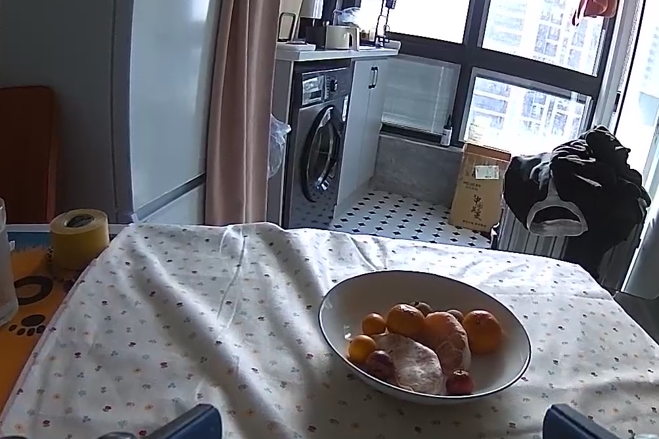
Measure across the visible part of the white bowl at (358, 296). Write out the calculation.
Physical span ≈ 20.2 cm
Edges: (318, 311), (528, 364)
Span in pixels = √((528 - 318)² + (364 - 311)²) = 217 px
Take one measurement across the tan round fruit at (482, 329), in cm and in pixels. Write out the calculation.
Physical span ≈ 4.4 cm
Edges: (476, 310), (490, 352)
Span in pixels = √((490 - 476)² + (352 - 310)²) = 44 px
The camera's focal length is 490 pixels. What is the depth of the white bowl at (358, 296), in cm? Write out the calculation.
Distance = focal length · physical span / span in pixels = 490 · 20.2 / 217 = 45.6 cm
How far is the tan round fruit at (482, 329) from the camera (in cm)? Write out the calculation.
Distance = focal length · physical span / span in pixels = 490 · 4.4 / 44 = 49.0 cm
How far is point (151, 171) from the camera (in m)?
1.041
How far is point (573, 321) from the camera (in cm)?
58.0
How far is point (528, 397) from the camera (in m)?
0.447
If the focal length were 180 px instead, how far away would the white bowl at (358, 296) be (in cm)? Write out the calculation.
Distance = focal length · physical span / span in pixels = 180 · 20.2 / 217 = 16.8 cm
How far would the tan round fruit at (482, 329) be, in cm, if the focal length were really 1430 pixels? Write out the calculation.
Distance = focal length · physical span / span in pixels = 1430 · 4.4 / 44 = 143.0 cm
